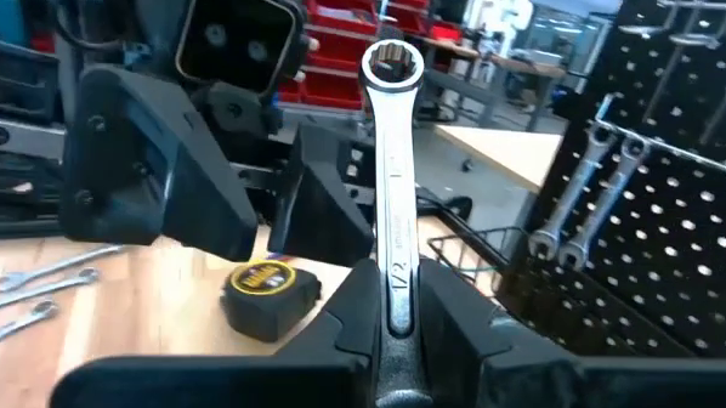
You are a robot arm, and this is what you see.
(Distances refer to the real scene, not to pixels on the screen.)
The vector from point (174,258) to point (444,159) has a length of 3267 millimetres.
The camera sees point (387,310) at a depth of 91 millimetres.
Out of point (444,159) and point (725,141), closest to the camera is point (725,141).
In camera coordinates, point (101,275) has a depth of 425 millimetres.
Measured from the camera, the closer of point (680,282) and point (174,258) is point (680,282).
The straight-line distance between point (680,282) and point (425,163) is 3109 millimetres.
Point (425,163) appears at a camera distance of 3386 millimetres.
